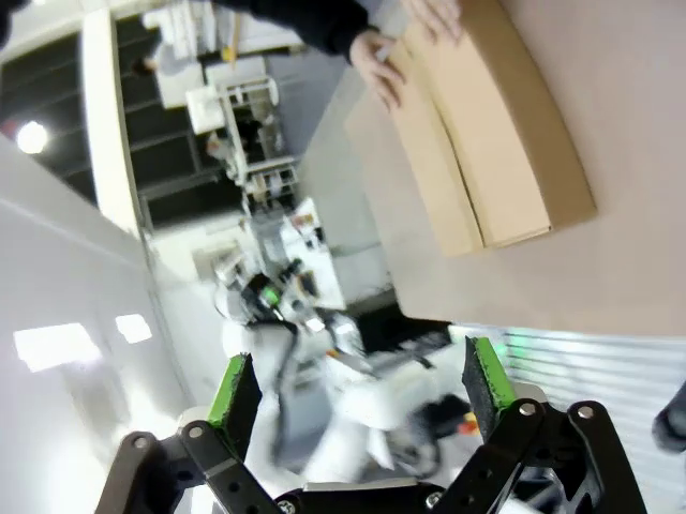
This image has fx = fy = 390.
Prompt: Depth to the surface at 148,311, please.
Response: ~4.37 m

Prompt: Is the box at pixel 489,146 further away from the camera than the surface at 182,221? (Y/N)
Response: N

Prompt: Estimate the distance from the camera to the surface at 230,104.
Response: ~4.64 m

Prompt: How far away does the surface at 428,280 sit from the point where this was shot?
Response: ~0.92 m

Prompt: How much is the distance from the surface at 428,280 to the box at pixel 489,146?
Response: ~0.51 m

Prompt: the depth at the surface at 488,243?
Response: ~0.51 m

